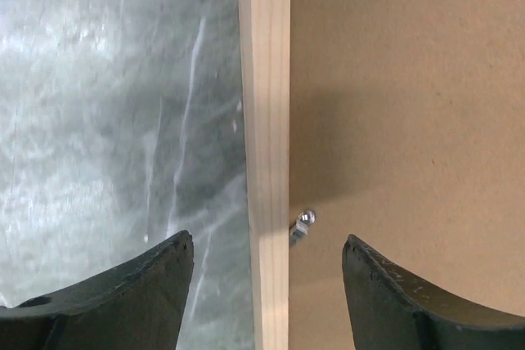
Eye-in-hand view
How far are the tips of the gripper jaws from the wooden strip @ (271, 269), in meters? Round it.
0.03

